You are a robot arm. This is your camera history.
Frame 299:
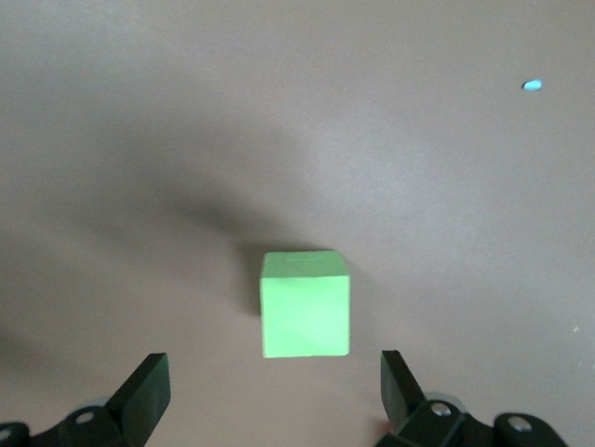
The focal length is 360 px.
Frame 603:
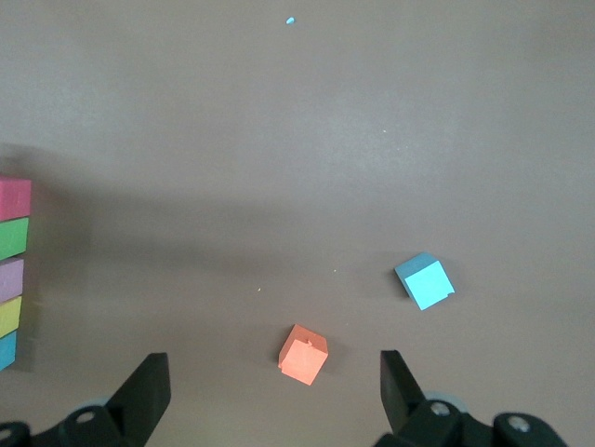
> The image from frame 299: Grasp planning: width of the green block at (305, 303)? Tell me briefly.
I'd say 0.062 m.
